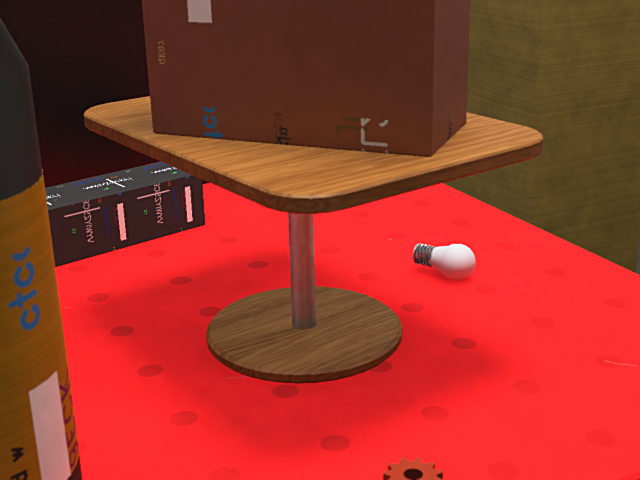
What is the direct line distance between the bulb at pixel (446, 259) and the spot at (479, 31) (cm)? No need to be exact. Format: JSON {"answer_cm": 182}
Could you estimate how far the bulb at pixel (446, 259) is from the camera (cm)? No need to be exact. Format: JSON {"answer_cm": 60}
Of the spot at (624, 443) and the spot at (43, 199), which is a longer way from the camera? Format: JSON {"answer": "spot at (624, 443)"}
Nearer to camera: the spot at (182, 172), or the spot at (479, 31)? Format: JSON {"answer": "spot at (182, 172)"}
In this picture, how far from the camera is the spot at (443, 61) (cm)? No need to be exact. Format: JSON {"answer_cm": 42}
